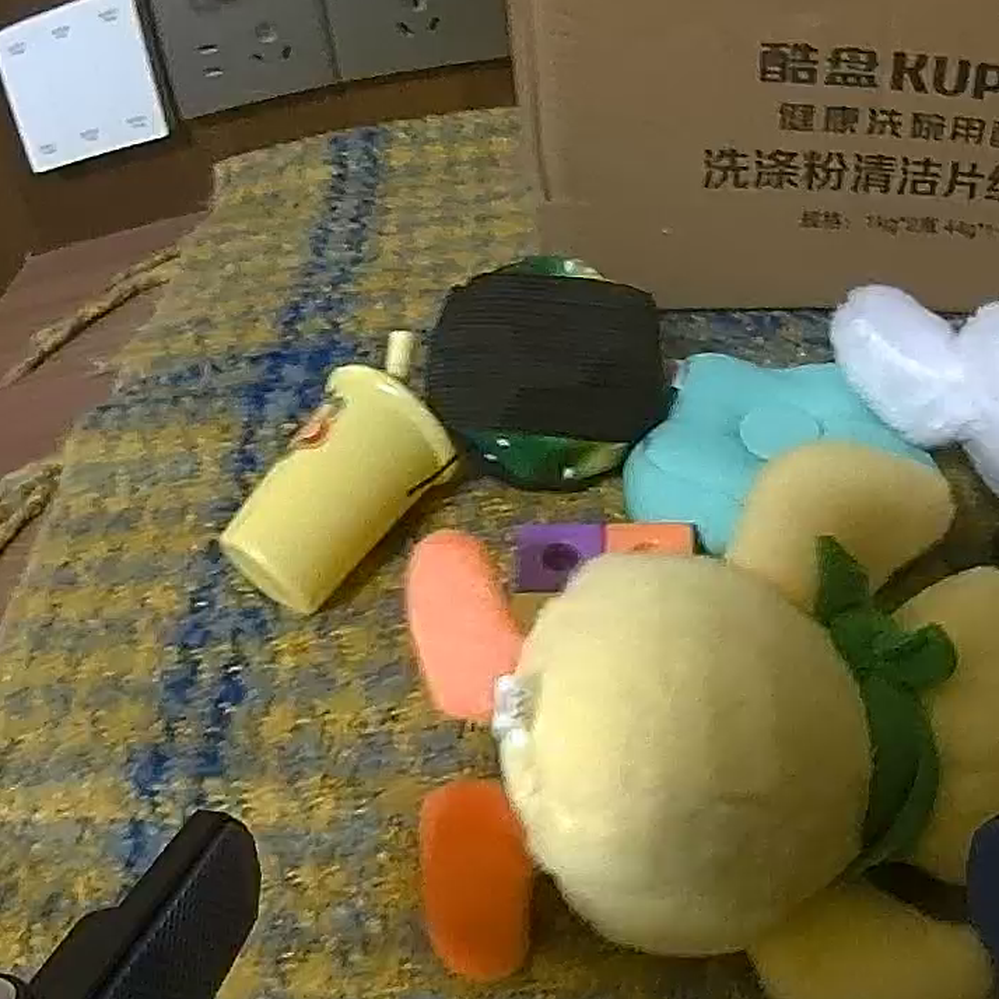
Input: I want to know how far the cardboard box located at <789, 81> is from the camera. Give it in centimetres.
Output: 20.9 centimetres.
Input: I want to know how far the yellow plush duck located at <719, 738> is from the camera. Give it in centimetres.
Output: 11.7 centimetres.
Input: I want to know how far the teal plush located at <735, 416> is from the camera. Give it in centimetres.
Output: 21.1 centimetres.
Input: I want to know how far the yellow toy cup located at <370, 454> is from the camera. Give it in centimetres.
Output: 19.9 centimetres.
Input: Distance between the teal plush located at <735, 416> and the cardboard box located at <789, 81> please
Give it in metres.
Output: 0.100 metres.
